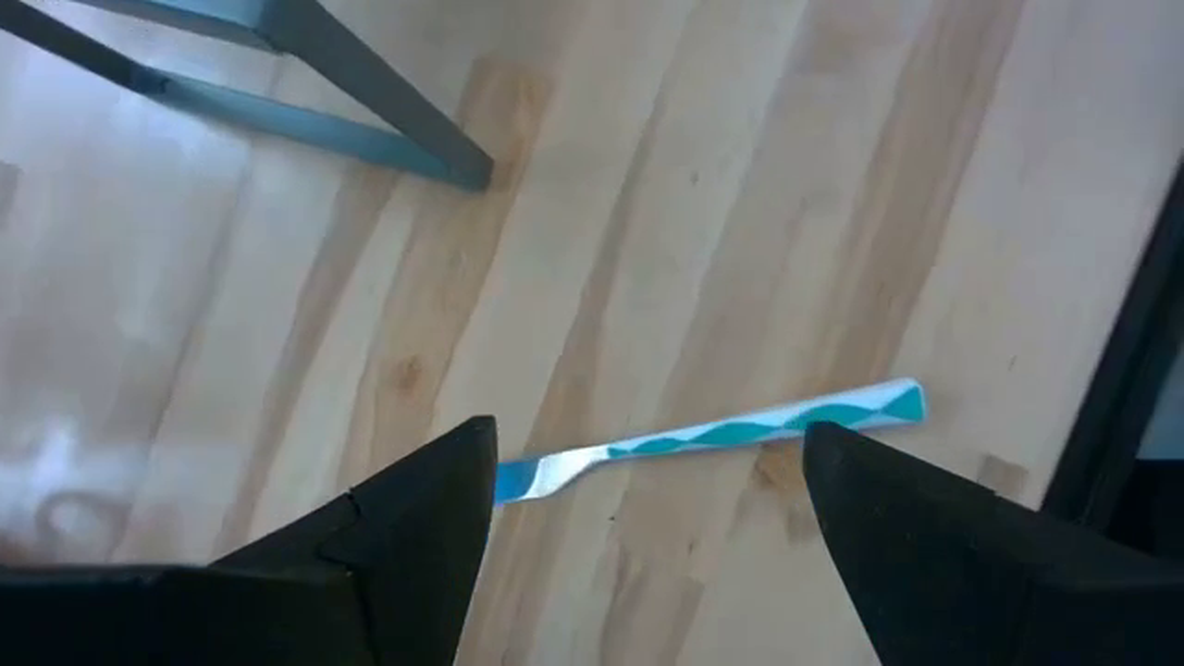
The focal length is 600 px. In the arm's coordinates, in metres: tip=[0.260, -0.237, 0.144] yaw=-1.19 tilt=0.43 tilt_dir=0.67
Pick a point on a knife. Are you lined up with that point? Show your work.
Knife: at (713, 439)
Where the gripper would land: (667, 407)
Gap right in the picture ~ 0.018 m
Gap up in the picture ~ -0.012 m
Picture right, in the arm's axes = (cos(yaw), sin(yaw)) = (cos(-1.19), sin(-1.19)) = (0.372, -0.928)
Picture up, in the arm's axes = (-sin(yaw), cos(yaw)) = (0.928, 0.372)
Move = gap right * picture right + gap up * picture up = 0.018 * (0.372, -0.928) + (-0.012) * (0.928, 0.372) = (-0.004, -0.021) m
Goal = tip + move = (0.260, -0.237) + (-0.004, -0.021) = (0.256, -0.258) m
Distance to move = sqrt((-0.004)**2 + (-0.021)**2) = 0.021 m
Lined up (within 0.02 m)? 0.021 >= 0.02, so no
